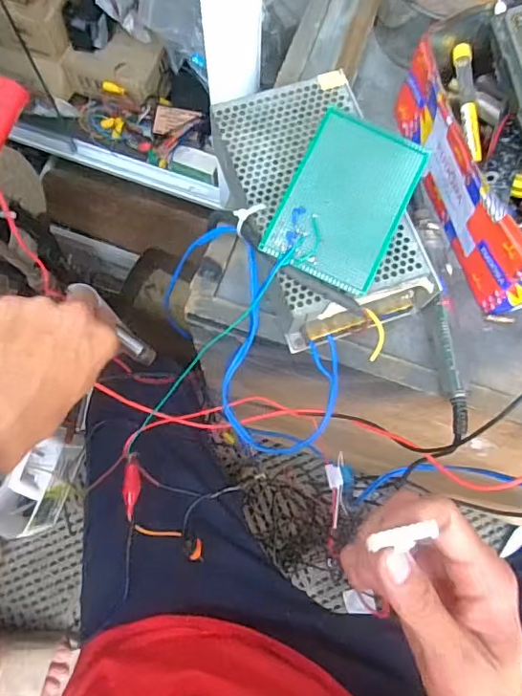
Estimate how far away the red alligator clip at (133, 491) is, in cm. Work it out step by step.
Edges: (135, 454), (128, 521)
Physical size ≈ 6.1 cm
Size in the image = sqrt((135 - 128)^2 + (521 - 454)^2) = 67 px
Focal length ≈ 540 px
Distance = focal length * physical size / size in the image = 540 * 6.1 / 67 = 49.2 cm
